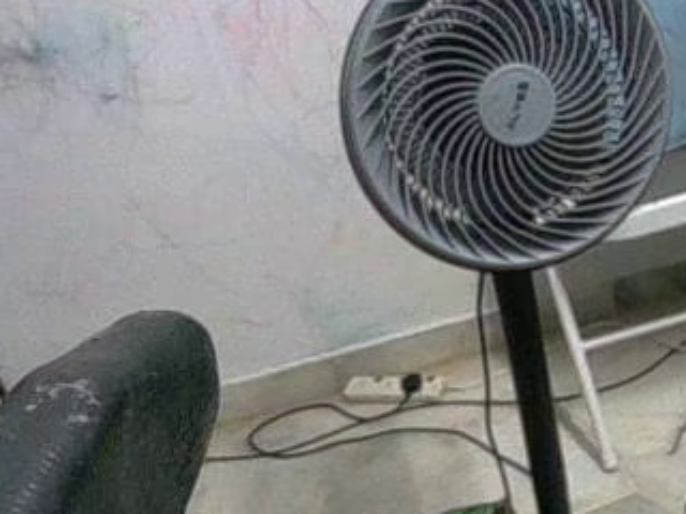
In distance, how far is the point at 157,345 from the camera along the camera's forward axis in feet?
0.286

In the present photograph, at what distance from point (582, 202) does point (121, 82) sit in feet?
2.996

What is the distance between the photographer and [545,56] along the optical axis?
0.652 m

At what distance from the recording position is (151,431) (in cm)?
8.1

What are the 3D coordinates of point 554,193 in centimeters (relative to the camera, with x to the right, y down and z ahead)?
(16.4, -4.8, 66.7)

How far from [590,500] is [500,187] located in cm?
67.0

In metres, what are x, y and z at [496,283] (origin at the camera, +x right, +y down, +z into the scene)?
(0.146, 0.027, 0.822)

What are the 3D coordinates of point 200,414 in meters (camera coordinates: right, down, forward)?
(-0.016, 0.018, 0.099)

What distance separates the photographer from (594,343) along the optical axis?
1.245 m

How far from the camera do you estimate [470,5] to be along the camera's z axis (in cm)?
64.7

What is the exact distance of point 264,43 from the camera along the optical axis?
1.386 meters

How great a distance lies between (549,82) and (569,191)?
0.277 ft

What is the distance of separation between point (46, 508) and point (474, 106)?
613mm

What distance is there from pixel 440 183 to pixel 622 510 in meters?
0.685

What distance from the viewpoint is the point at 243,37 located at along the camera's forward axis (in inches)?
54.39

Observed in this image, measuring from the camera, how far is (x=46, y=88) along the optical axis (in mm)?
1376

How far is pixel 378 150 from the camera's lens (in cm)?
65.2
